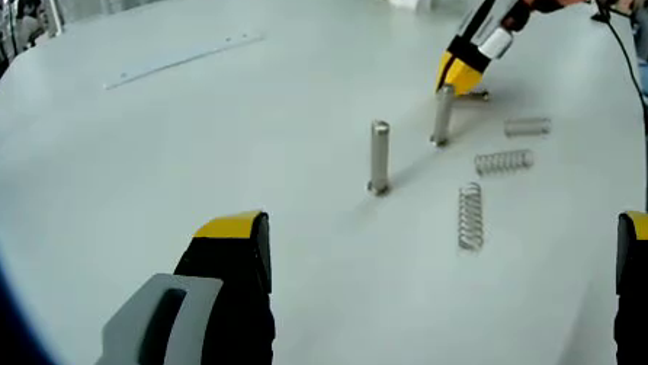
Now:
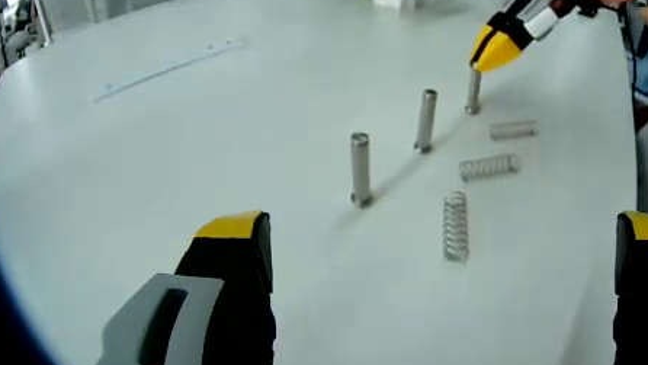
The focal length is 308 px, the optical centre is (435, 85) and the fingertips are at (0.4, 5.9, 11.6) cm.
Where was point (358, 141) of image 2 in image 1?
[378, 128]
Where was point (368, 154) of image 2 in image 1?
[387, 143]
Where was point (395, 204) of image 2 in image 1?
[411, 194]
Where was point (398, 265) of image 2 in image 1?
[412, 253]
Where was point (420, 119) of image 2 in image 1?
[438, 113]
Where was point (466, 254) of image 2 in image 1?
[480, 243]
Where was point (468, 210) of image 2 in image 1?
[483, 200]
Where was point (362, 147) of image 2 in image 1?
[382, 135]
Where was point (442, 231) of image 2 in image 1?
[456, 221]
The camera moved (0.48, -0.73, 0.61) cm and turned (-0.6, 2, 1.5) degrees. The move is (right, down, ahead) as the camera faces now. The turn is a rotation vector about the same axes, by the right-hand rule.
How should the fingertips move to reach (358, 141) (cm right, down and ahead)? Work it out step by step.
In image 1: (378, 128)
Lens distortion: too large to triangulate
Estimated depth ≈ 18.1 cm
Right of the camera ≈ -4.7 cm
Down from the camera ≈ 3.4 cm
From the fingertips = (right, down, depth) − fingertips = (-4.7, 3.4, 18.1) − (0.4, 5.9, 11.6) = (-5.1, -2.5, 6.5) cm
Is that point where the fingertips would close? no
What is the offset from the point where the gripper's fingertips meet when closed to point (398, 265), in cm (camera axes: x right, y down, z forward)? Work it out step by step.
In image 1: (412, 253)
Lens distortion: too large to triangulate
Estimated depth ≈ 16.6 cm
Right of the camera ≈ -2.3 cm
Down from the camera ≈ 11.1 cm
From the fingertips = (right, down, depth) − fingertips = (-2.3, 11.1, 16.6) − (0.4, 5.9, 11.6) = (-2.7, 5.2, 5.0) cm
Is that point where the fingertips would close? no
